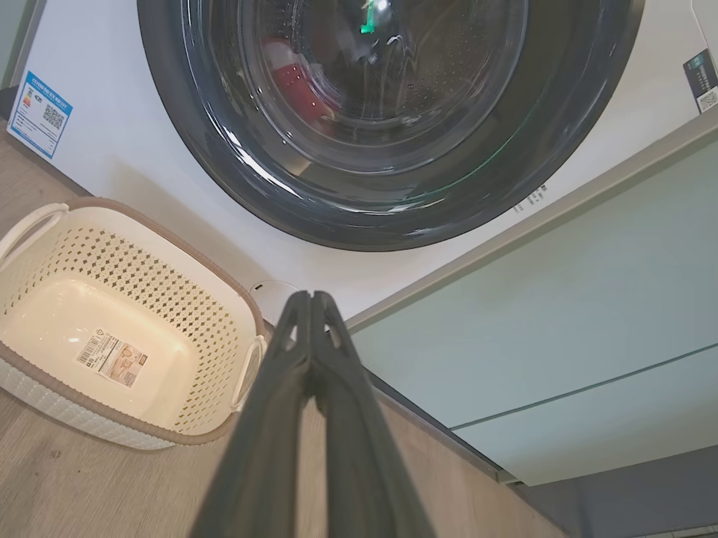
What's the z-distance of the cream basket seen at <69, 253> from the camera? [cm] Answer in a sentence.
Seen from the camera, the cream basket seen at <69, 253> lies at a depth of 44.0 centimetres.
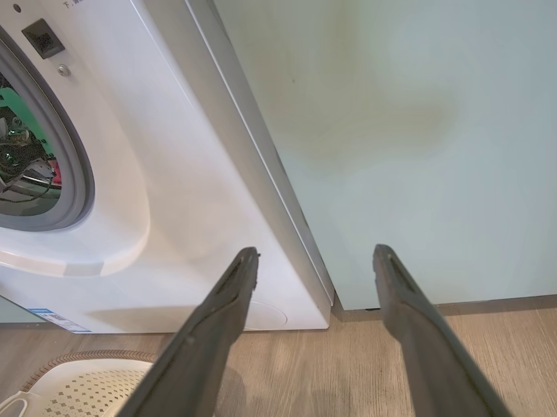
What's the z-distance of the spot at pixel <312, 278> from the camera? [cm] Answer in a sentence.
Seen from the camera, the spot at pixel <312, 278> lies at a depth of 37.7 centimetres.
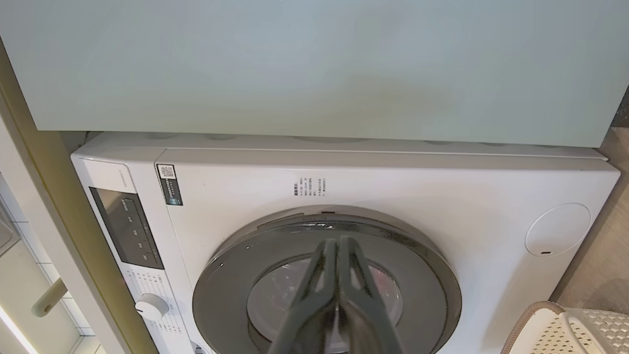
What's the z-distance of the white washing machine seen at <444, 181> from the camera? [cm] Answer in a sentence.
Seen from the camera, the white washing machine seen at <444, 181> lies at a depth of 46.8 centimetres.
